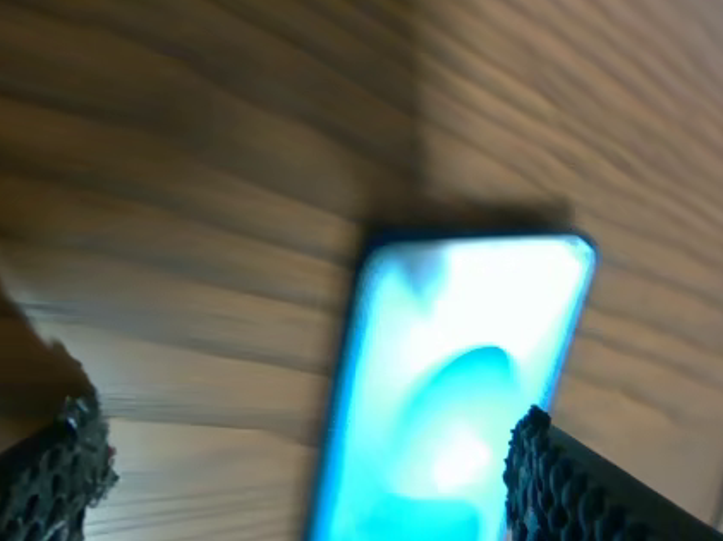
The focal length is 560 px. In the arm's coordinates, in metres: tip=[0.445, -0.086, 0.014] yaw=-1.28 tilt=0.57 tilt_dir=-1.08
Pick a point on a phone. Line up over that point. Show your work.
Phone: at (466, 304)
Going straight down, the gripper lands at: (244, 390)
Error right in the image: about 0.051 m
Error up in the image: about 0.011 m
Image right, in the arm's axes = (cos(yaw), sin(yaw)) = (cos(-1.28), sin(-1.28)) = (0.287, -0.958)
Image up, in the arm's axes = (-sin(yaw), cos(yaw)) = (0.958, 0.287)
Move = error right * image right + error up * image up = 0.051 * (0.287, -0.958) + 0.011 * (0.958, 0.287) = (0.025, -0.046) m
Goal = tip + move = (0.445, -0.086) + (0.025, -0.046) = (0.470, -0.132) m
Length of the move = sqrt(0.025^2 + (-0.046)^2) = 0.052 m
Lined up before moving (within 0.02 m)? 0.052 >= 0.02, so no
